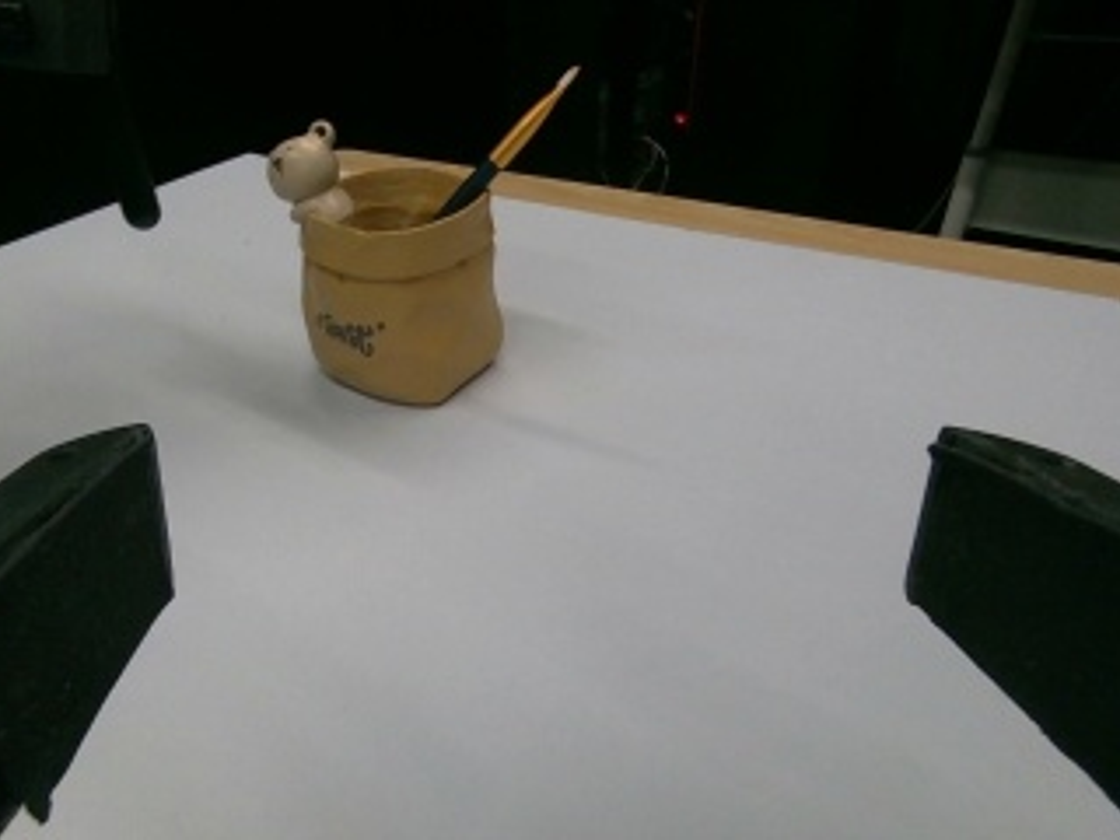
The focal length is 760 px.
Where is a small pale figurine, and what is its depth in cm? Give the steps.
Pixel: (302, 162)
Opposite edges: (296, 136), (316, 214)
Size in pixels = √((316 - 296)² + (214 - 136)²) = 81 px
True size ≈ 2.9 cm
Distance from the camera = focal length · true size / size in pixels = 760 · 2.9 / 81 = 27.2 cm
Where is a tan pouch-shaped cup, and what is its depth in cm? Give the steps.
Pixel: (404, 323)
Opposite edges: (302, 287), (491, 287)
Size in pixels = 491 - 302 = 189 px
True size ≈ 7.6 cm
Distance from the camera = focal length · true size / size in pixels = 760 · 7.6 / 189 = 30.6 cm
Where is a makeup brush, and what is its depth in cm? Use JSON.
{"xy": [523, 131], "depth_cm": 27.5}
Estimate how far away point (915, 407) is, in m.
0.284
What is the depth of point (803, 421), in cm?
28.3
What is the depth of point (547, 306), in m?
0.374
